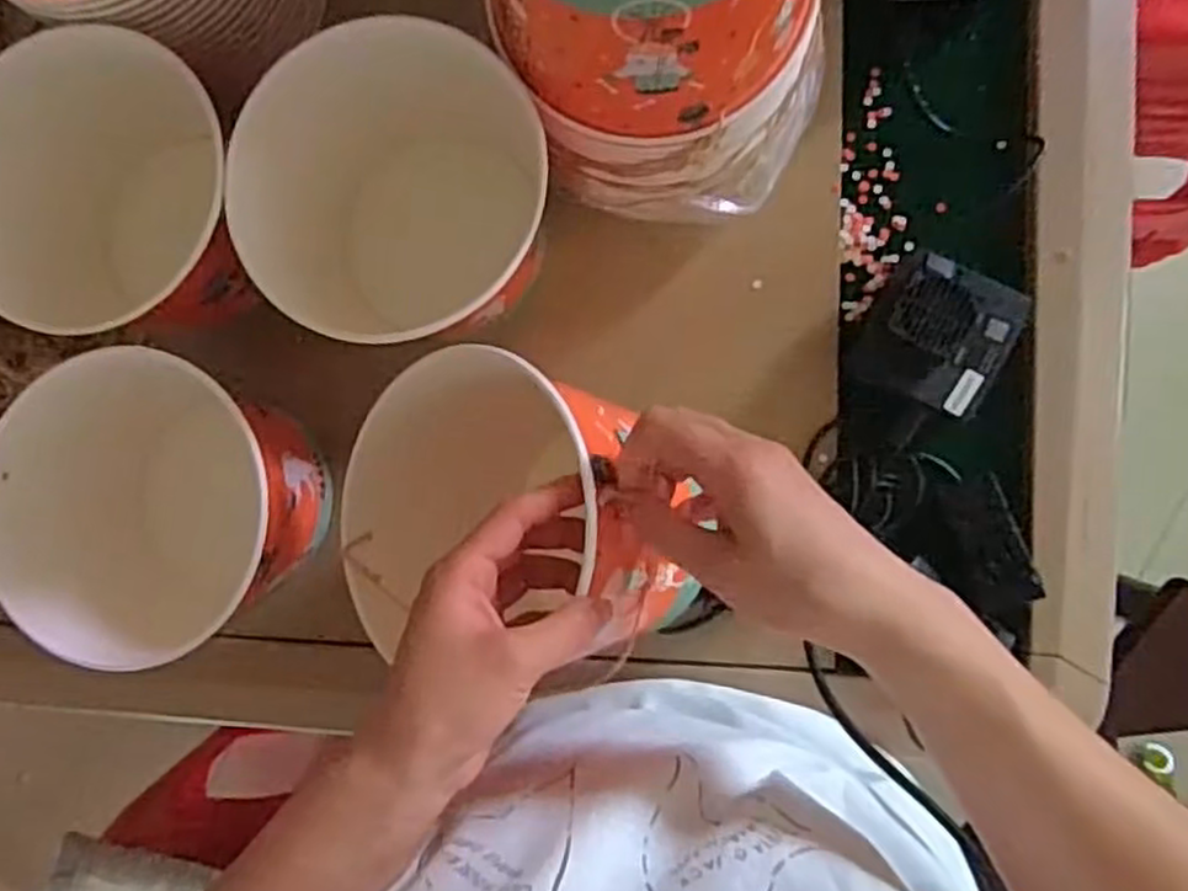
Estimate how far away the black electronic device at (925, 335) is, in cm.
51.7
